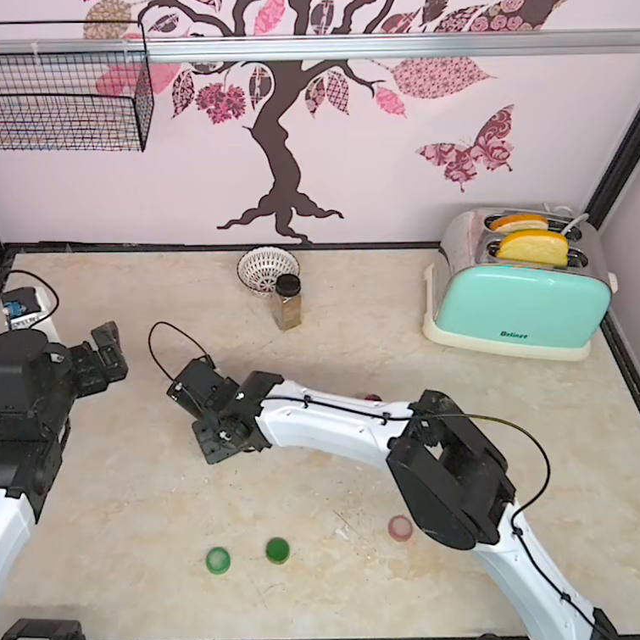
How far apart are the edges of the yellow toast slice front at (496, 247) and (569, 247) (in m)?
0.107
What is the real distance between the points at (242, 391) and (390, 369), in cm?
40.8
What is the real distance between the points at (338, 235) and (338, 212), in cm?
4.7
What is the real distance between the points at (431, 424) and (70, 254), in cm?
86.5
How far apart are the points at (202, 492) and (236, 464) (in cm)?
6.7
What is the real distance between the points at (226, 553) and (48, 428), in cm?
36.6
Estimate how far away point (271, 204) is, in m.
1.203
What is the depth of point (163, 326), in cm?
84.5
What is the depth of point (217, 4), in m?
0.913
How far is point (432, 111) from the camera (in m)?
1.056
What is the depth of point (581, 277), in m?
0.947
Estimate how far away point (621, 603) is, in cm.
81.4
